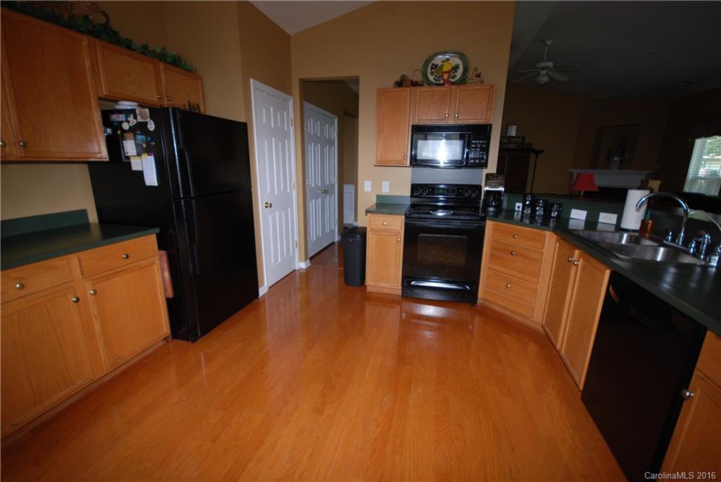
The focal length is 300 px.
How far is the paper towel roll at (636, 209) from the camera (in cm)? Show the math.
Edge pixels: (639, 189), (629, 230)
Physical size ~ 30.9 cm
Apparent size = sqrt((639 - 629)**2 + (230 - 189)**2) = 42 px
Depth = focal length * physical size / apparent size = 300 * 30.9 / 42 = 220.7 cm
